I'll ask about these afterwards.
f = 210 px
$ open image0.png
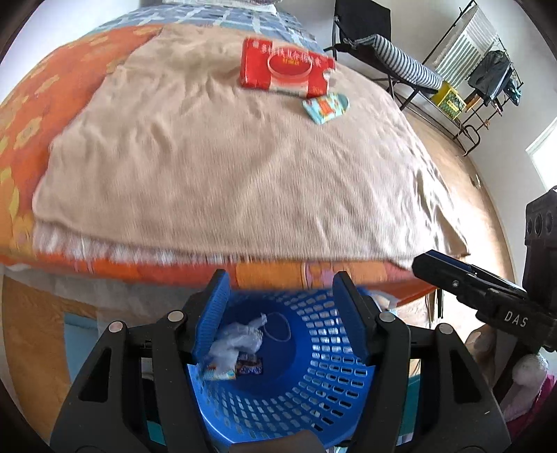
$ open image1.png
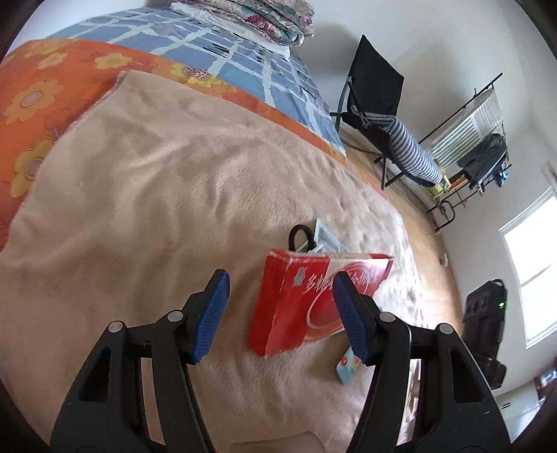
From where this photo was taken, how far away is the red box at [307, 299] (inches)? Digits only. 5.3
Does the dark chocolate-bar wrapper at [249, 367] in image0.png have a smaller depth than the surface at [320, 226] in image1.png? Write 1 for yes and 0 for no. 0
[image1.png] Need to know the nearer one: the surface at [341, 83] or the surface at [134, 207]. surface at [134, 207]
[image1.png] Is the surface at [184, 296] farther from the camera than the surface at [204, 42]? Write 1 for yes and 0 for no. 0
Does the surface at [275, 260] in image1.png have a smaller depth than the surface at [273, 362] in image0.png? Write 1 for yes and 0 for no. 1
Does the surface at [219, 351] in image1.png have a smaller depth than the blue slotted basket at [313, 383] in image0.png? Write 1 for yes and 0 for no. 1
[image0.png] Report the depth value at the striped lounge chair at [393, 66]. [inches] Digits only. 27.8
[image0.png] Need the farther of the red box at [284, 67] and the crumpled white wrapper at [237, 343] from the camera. crumpled white wrapper
